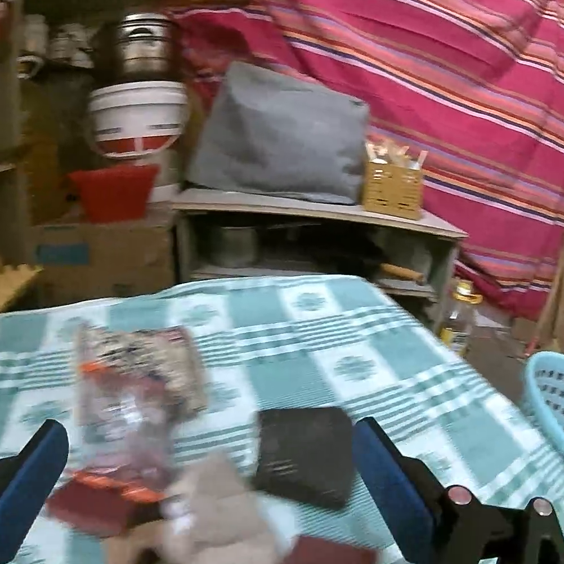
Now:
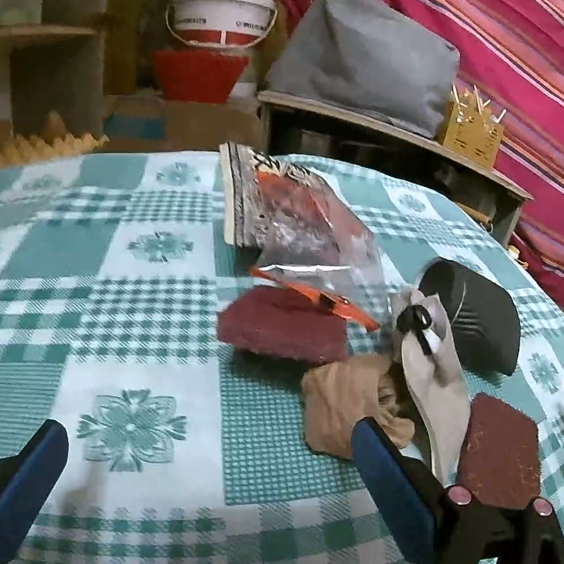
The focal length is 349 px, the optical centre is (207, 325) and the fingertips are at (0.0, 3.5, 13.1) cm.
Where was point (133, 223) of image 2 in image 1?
[30, 392]
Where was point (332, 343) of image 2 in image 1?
[116, 523]
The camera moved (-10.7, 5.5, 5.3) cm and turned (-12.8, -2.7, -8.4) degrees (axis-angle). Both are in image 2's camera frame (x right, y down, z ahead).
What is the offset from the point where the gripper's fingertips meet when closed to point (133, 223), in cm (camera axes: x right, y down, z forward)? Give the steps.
In image 1: (30, 392)
Lens distortion: too large to triangulate
Estimated depth ≈ 28.1 cm
Right of the camera ≈ -6.3 cm
Down from the camera ≈ -8.7 cm
From the fingertips = (right, down, depth) − fingertips = (-6.3, -8.7, 28.1) − (0.0, 3.5, 13.1) = (-6.3, -12.2, 15.0) cm
If I closed now, would that point be between the fingertips? no
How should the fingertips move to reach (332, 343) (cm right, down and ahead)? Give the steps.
In image 1: (116, 523)
Lens distortion: too large to triangulate
Estimated depth ≈ 13.8 cm
Right of the camera ≈ 5.2 cm
Down from the camera ≈ 0.7 cm
From the fingertips = (right, down, depth) − fingertips = (5.2, 0.7, 13.8) − (0.0, 3.5, 13.1) = (5.2, -2.8, 0.7) cm
If I closed now, would that point be between the fingertips? no
